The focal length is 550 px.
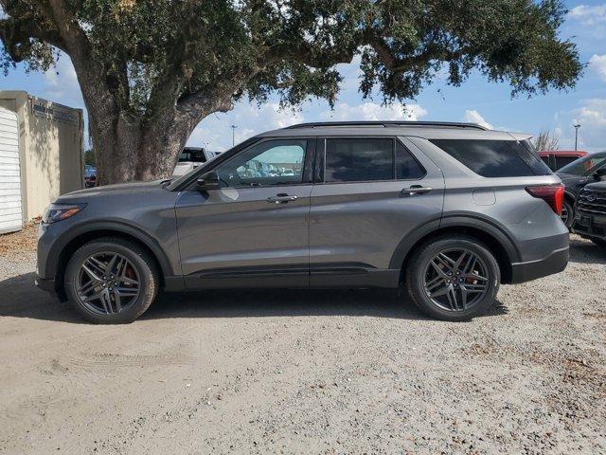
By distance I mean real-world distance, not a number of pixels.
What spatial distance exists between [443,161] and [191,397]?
3.22 metres

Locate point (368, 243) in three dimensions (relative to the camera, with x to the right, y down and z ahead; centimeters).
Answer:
(63, 15, 521)

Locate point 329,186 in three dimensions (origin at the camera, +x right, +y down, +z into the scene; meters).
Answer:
(0.25, -0.39, 5.24)

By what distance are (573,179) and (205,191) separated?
8.65 metres

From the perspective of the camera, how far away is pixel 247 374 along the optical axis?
13.2ft

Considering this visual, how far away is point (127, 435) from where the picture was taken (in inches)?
126

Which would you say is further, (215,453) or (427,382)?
(427,382)

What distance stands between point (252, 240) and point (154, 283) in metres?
1.03

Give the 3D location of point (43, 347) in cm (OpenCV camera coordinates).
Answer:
(-220, 102, 464)

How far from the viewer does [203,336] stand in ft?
16.0

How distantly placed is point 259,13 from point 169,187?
25.2 ft

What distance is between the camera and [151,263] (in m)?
5.25

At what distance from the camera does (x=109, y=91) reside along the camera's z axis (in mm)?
11156

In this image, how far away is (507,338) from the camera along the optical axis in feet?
15.8

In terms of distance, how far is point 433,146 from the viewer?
5.39 m

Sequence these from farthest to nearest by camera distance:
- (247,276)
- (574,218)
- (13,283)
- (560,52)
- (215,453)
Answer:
1. (560,52)
2. (574,218)
3. (13,283)
4. (247,276)
5. (215,453)

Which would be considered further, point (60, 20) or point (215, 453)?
point (60, 20)

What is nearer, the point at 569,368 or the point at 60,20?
the point at 569,368

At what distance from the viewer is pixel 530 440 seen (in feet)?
10.2

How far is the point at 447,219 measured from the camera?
17.0 feet

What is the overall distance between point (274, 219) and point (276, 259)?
1.24 ft

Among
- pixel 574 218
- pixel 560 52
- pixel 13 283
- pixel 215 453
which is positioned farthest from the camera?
pixel 560 52

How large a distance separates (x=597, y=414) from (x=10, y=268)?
297 inches
